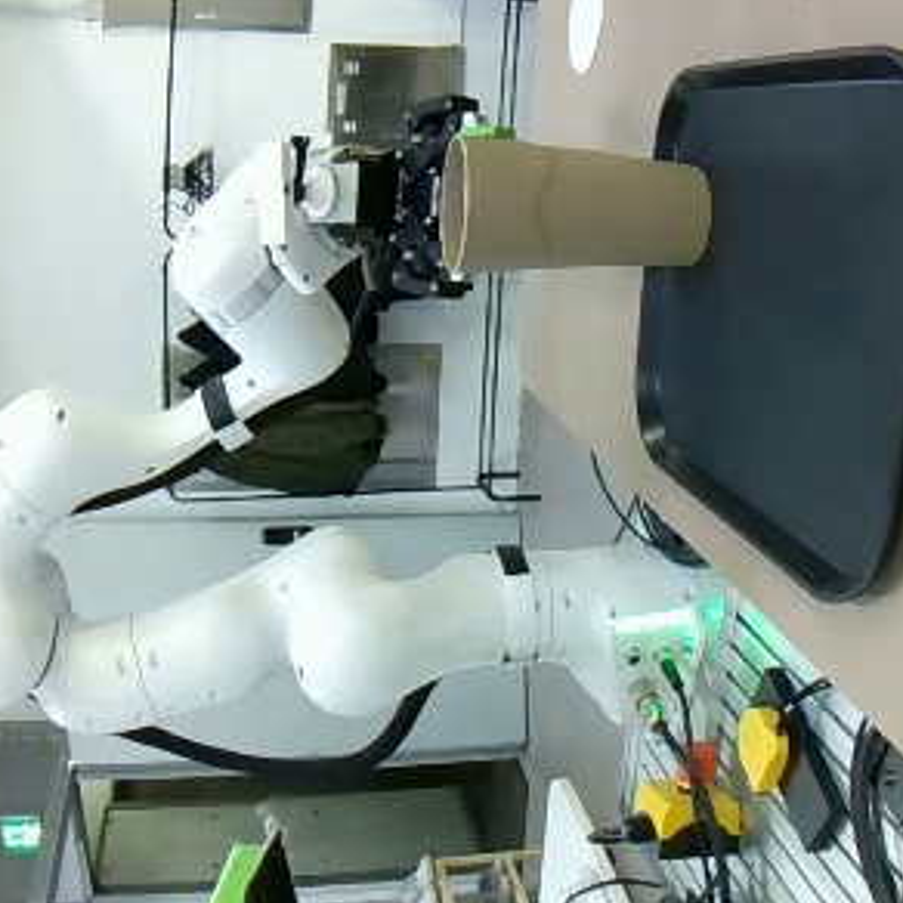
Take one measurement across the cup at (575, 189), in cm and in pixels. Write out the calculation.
True size: about 7.0 cm
Edges: (575, 149), (575, 264)
Size in pixels = 264 - 149 = 115 px
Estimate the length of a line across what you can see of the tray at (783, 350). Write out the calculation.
True size: about 26.5 cm
Edges: (765, 552), (812, 57)
Size in pixels = sqrt((812 - 765)^2 + (552 - 57)^2) = 497 px
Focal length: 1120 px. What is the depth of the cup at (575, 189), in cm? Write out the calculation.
Distance from the camera = focal length * true size / size in pixels = 1120 * 7.0 / 115 = 68.2 cm
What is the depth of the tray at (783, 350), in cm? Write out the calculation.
Distance from the camera = focal length * true size / size in pixels = 1120 * 26.5 / 497 = 59.7 cm
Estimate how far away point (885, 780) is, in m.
0.752
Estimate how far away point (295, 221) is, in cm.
81.4
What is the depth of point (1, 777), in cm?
447.3
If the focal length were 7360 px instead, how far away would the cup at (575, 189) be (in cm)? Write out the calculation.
Distance from the camera = focal length * true size / size in pixels = 7360 * 7.0 / 115 = 448.0 cm
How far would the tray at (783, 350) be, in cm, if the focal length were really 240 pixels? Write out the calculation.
Distance from the camera = focal length * true size / size in pixels = 240 * 26.5 / 497 = 12.8 cm
